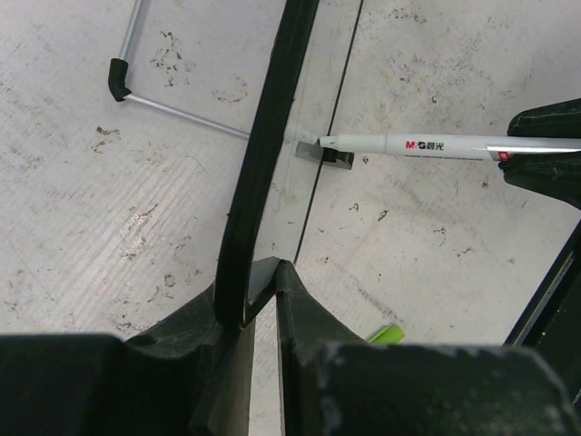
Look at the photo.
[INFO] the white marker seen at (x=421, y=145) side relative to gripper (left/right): right
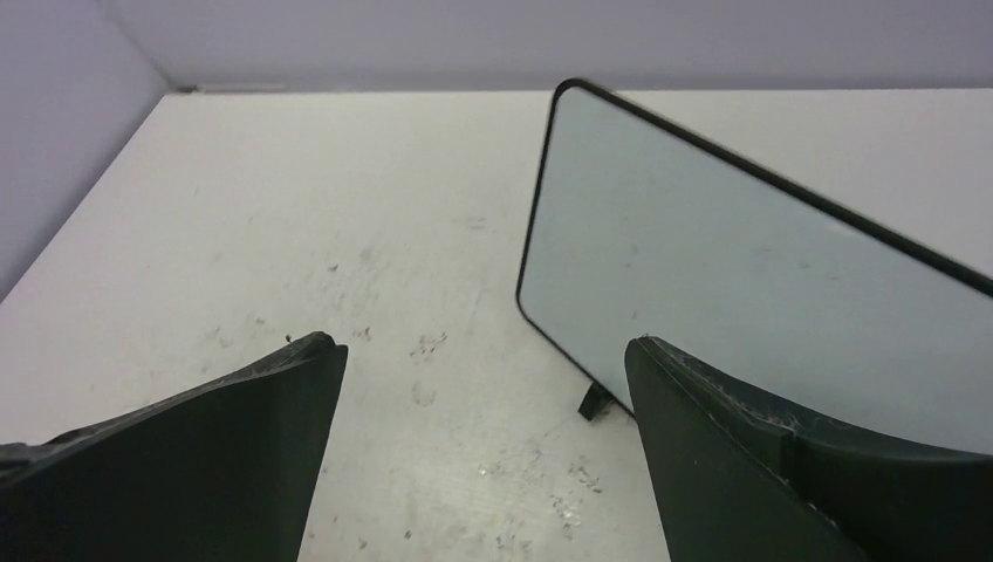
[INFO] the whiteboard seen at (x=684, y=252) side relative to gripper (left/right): right
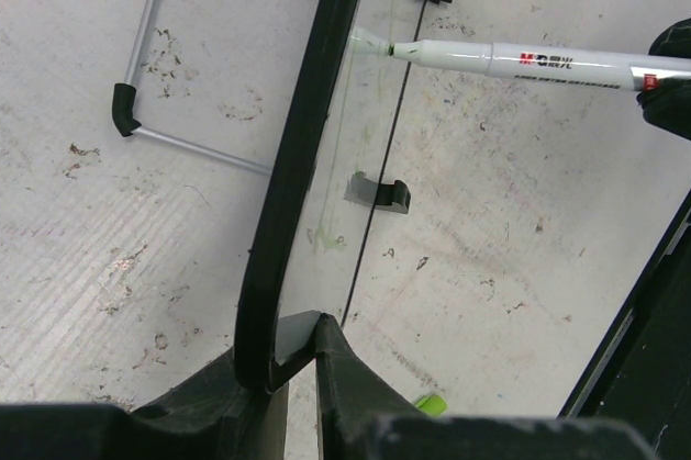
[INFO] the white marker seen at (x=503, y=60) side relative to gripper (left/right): right
